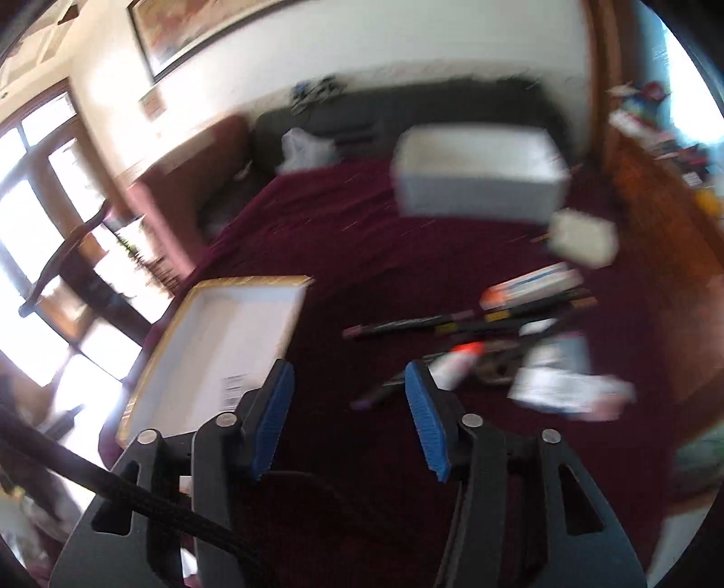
If you measured from the camera, would the spot at pixel <283, 441> or the spot at pixel <148, 104> be closer? Return JSON.
=> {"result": "spot at pixel <283, 441>"}
is the spot at pixel <214, 206> behind the spot at pixel <404, 407> depth-wise
Return JSON.
=> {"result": true}
Camera distance of the spot at pixel <159, 357>? Give it in mm. Return JSON.
=> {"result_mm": 364}
which one closer to camera, the spot at pixel <398, 402> or the spot at pixel <405, 279>? Return JSON.
=> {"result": "spot at pixel <398, 402>"}
How far is the spot at pixel <405, 279> away from the spot at pixel <398, 402>? Give it in mm. Return JSON.
=> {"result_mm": 183}
How far apart are the spot at pixel <283, 441> and the spot at pixel <159, 357> in real space, point to point? Give it in mm. Return JSON.
=> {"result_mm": 251}
